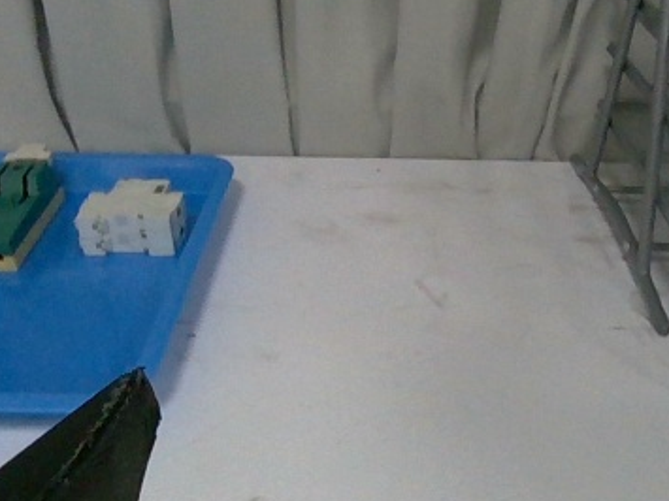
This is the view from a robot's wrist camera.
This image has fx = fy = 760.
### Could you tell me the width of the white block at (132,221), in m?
0.084m

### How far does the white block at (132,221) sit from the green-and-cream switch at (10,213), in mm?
108mm

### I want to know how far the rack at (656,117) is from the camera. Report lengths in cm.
52.2cm

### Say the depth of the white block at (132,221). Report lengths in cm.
57.9cm

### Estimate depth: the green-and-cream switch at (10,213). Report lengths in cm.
60.0cm

